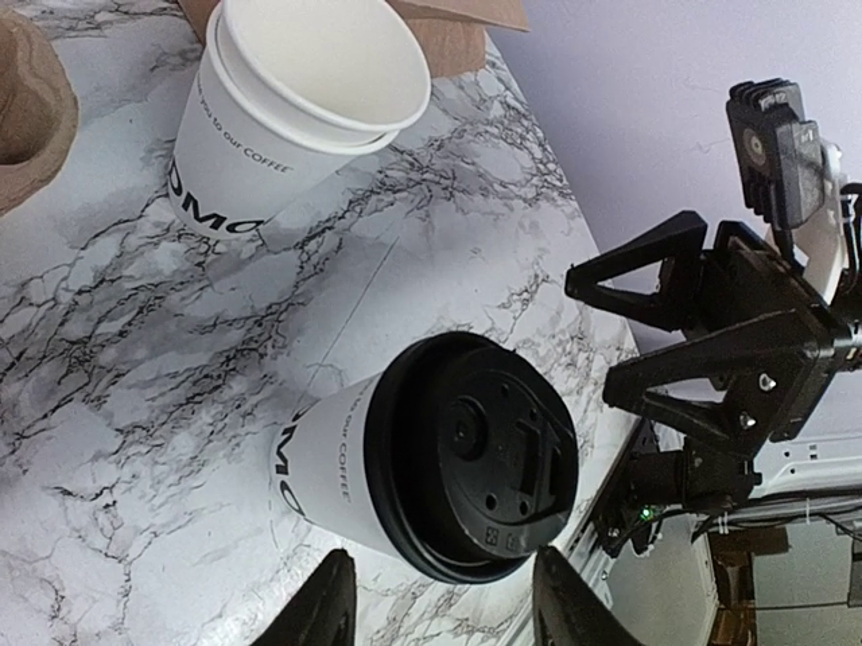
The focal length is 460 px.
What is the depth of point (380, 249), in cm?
29.9
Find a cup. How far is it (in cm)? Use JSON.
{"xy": [438, 463], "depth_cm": 12.1}
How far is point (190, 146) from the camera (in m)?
0.158
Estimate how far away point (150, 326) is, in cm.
18.5
